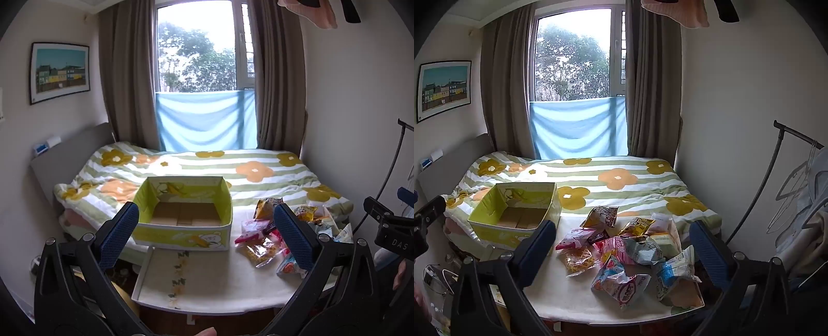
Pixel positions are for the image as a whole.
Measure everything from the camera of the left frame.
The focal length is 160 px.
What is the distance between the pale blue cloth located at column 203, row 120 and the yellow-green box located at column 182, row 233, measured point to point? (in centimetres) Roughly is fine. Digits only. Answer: 139
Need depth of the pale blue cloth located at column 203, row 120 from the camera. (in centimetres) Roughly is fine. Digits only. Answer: 164
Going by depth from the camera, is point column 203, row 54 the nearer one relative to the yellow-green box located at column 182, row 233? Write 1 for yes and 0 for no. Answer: 0
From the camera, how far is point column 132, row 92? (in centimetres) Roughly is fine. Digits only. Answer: 146
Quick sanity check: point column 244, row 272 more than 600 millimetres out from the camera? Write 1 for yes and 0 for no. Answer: 0
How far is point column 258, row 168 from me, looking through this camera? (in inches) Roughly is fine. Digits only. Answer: 50
